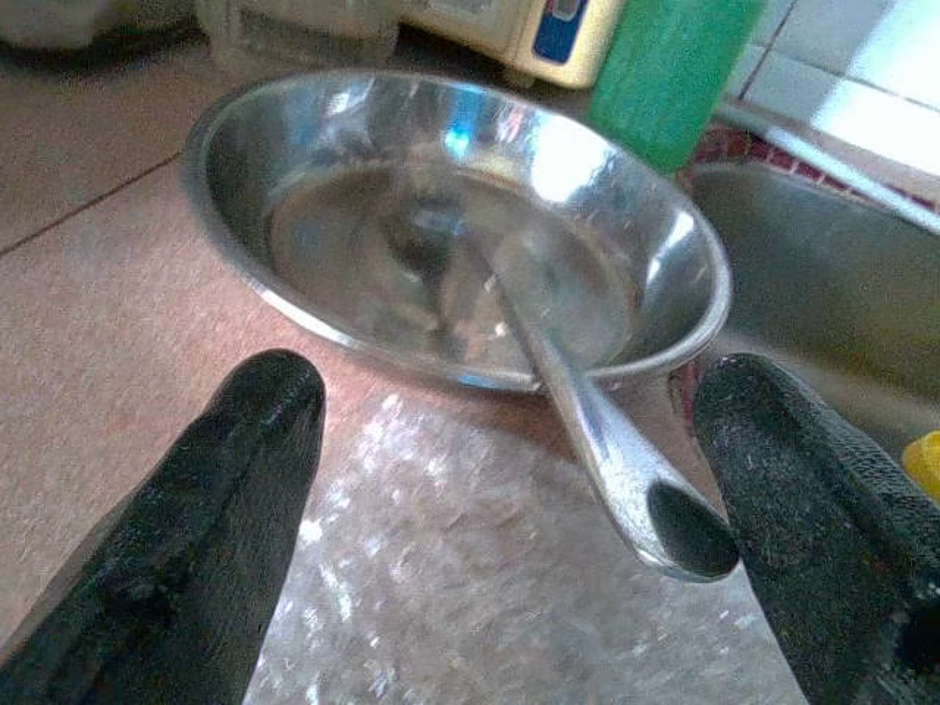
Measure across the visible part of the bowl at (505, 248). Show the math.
Physical size ≈ 15.2 cm
Opposite edges: (191, 134), (720, 327)
Apparent size = √((720 − 191)² + (327 − 134)²) = 563 px
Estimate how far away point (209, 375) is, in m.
0.145
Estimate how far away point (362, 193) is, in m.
0.201
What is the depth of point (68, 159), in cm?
19.0
